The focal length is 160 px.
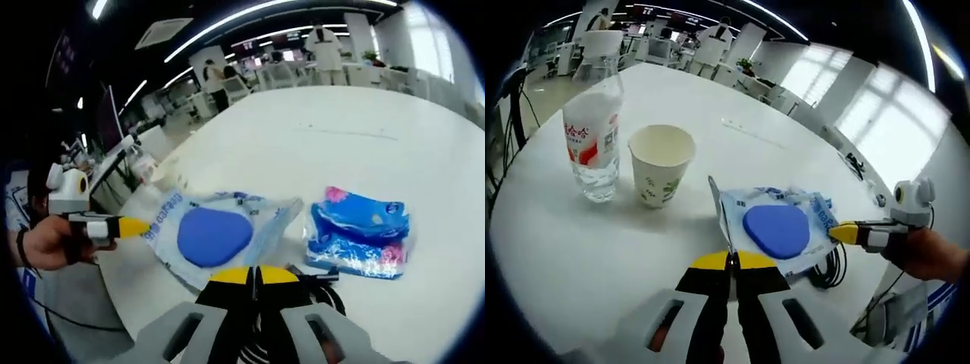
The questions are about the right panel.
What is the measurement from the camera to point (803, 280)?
20.0cm

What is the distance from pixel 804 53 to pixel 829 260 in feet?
17.509

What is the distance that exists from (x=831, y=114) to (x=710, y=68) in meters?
2.442

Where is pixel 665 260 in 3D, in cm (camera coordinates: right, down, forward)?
(-7.2, 8.5, 14.6)

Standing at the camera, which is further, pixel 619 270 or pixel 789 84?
pixel 789 84

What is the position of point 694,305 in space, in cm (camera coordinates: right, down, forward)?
(-1.5, 5.1, 5.0)

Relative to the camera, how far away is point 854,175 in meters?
1.082

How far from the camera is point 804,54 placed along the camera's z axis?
3262 mm

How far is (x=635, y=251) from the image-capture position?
13.5 centimetres

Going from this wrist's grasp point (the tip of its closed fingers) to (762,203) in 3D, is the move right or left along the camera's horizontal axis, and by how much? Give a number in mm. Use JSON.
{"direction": "right", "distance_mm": 43}

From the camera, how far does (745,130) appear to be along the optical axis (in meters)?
0.477

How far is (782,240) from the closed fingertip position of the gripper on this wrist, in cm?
8.5

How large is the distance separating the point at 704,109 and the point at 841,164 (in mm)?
1041

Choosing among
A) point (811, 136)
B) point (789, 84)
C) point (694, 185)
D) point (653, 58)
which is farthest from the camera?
point (789, 84)

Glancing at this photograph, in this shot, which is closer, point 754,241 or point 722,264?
point 722,264

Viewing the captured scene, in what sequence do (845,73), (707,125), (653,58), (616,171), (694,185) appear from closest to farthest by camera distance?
(616,171), (694,185), (707,125), (653,58), (845,73)

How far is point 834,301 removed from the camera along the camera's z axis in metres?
0.188

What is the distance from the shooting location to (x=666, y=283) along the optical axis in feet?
0.424

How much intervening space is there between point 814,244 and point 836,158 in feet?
3.813

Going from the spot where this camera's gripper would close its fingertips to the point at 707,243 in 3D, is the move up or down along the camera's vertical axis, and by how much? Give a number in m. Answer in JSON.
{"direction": "down", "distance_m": 0.025}

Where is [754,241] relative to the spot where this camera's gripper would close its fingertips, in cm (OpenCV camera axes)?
(2.6, 1.6, 4.4)

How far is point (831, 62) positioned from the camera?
247.2cm

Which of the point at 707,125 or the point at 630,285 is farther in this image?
the point at 707,125

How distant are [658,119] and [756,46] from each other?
20.758 feet

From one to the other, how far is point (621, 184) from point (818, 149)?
0.987 m

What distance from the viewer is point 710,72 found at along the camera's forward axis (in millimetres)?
2255

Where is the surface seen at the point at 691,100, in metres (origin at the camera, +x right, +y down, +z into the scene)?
(-0.134, -0.262, 0.464)
